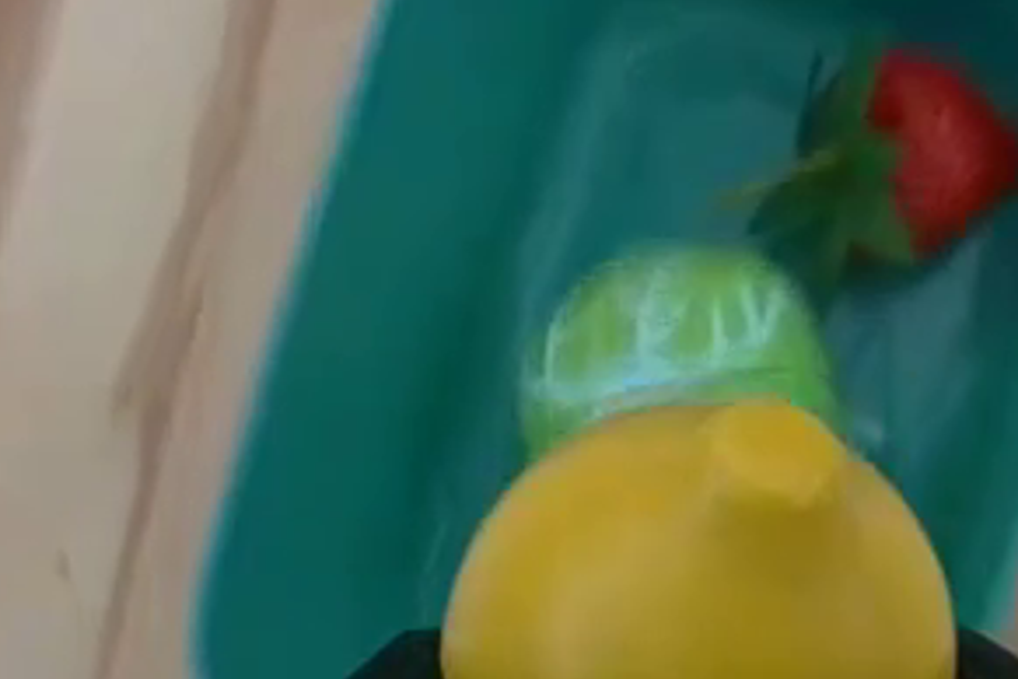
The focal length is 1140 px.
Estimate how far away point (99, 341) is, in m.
0.22
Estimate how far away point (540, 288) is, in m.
0.20
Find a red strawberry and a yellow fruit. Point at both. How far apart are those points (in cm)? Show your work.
Red strawberry: at (911, 155), depth ≈ 16.6 cm
Yellow fruit: at (701, 621), depth ≈ 8.2 cm
Offset in the image plane ≈ 7.0 cm
Depth offset = 16.6 − 8.2 = 8.4 cm
Straight-line distance = √(offset in the image plane² + depth offset²) = √(7.0² + 8.4²) = 10.9 cm
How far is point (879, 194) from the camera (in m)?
0.17
